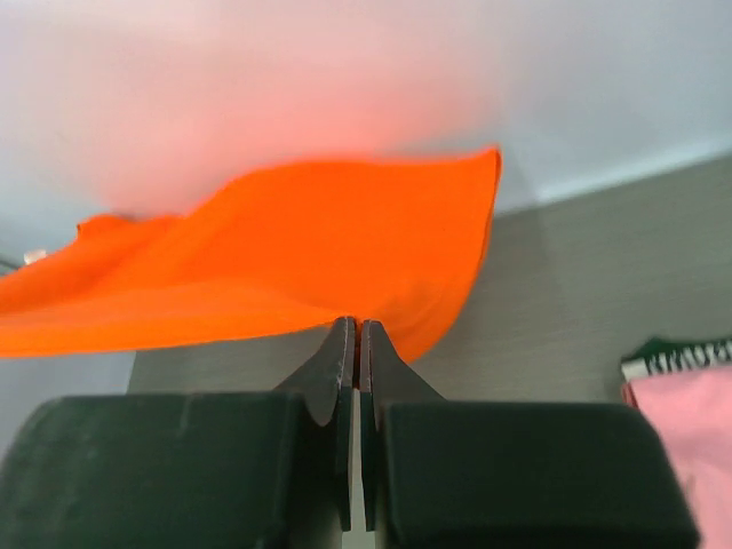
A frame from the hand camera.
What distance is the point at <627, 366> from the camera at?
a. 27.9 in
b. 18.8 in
b
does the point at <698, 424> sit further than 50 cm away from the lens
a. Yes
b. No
b
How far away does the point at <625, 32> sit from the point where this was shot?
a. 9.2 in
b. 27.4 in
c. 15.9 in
c
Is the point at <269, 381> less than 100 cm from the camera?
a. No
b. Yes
b
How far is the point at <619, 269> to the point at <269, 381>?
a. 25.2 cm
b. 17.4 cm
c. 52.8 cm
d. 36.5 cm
c
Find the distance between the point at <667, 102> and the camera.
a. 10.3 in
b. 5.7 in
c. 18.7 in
c
